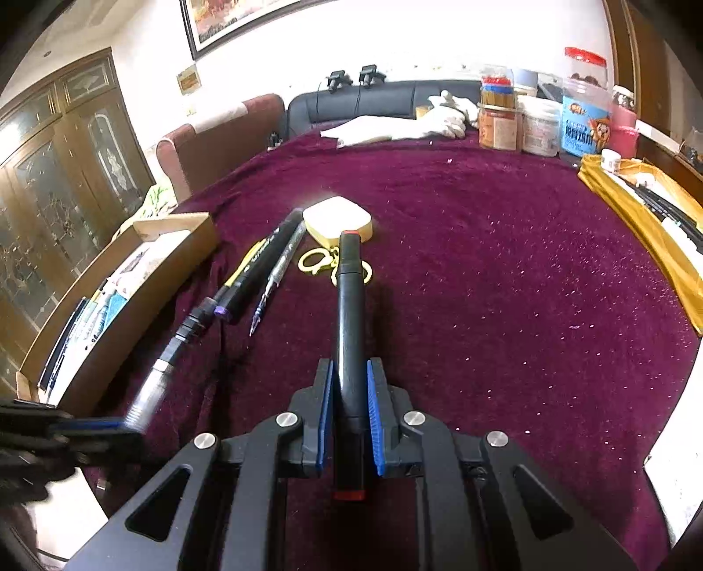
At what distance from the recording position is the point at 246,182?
413mm

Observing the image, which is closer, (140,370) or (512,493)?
(512,493)

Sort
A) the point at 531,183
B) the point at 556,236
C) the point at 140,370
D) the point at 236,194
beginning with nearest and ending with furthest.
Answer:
the point at 140,370
the point at 556,236
the point at 531,183
the point at 236,194

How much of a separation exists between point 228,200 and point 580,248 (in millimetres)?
447

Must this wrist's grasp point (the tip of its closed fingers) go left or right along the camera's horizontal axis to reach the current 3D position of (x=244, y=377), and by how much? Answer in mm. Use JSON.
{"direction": "left", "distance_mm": 66}

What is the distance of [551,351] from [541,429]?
1.98 inches

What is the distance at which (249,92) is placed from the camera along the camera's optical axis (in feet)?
5.10

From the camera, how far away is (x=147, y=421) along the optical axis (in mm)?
98

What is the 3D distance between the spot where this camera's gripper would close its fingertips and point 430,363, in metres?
0.04

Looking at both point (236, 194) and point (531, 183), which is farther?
point (236, 194)

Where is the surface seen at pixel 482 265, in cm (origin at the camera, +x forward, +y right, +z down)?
(18.7, 10.0, -2.3)

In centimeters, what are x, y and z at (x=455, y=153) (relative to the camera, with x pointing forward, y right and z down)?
(37.1, 17.1, -23.1)

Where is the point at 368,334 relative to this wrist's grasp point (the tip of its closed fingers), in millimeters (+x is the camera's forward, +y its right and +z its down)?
(32, 10, -13)

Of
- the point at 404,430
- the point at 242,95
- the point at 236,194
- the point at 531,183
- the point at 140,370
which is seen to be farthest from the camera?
the point at 242,95

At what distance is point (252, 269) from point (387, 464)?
0.18m

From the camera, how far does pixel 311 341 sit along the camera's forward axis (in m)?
0.17

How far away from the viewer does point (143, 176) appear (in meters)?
2.25

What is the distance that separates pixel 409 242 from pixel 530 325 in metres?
0.12

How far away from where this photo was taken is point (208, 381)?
150 millimetres

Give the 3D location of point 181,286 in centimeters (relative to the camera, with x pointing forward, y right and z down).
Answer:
(22.5, -16.4, -0.9)

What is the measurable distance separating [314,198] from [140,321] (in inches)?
9.31

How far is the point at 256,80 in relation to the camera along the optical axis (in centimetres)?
146.2

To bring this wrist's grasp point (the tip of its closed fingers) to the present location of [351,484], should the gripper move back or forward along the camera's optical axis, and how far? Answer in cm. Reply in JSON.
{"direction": "back", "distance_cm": 4.4}

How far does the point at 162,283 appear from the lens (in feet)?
0.66

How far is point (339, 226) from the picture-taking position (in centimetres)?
22.0

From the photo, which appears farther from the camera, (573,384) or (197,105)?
(197,105)

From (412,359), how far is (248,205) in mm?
305
